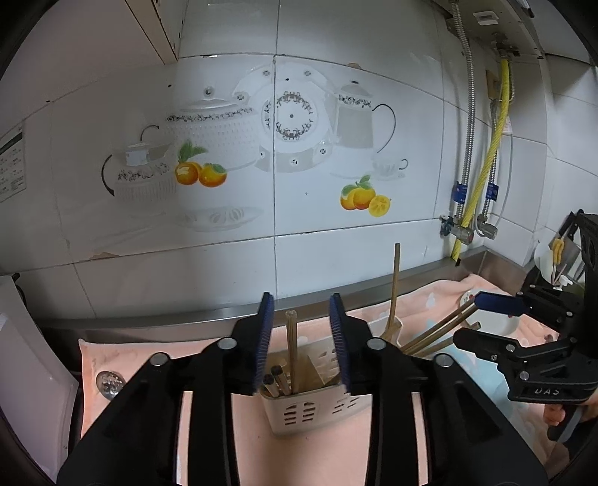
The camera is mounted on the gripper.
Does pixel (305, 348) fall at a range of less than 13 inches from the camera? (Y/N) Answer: Y
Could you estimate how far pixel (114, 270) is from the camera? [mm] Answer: 251 millimeters
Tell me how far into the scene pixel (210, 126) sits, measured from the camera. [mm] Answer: 234 millimeters
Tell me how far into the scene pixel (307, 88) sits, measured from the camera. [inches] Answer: 9.9 inches
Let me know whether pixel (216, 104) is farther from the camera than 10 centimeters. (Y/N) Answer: Y
